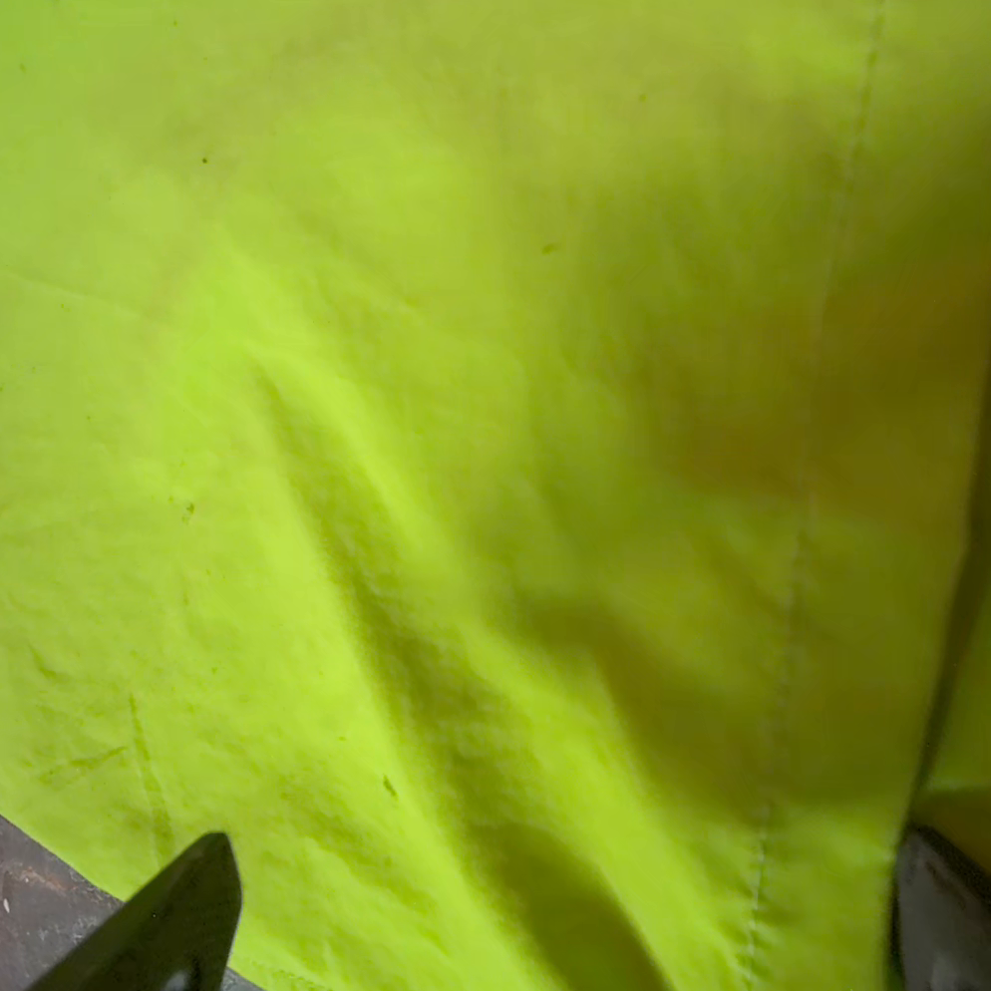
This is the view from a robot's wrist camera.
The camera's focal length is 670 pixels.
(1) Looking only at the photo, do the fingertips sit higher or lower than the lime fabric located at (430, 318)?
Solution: The fingertips are lower in the photo.
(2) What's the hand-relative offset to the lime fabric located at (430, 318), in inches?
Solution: Estimate: 0.8 inches left, 2.4 inches up and 2.4 inches forward.
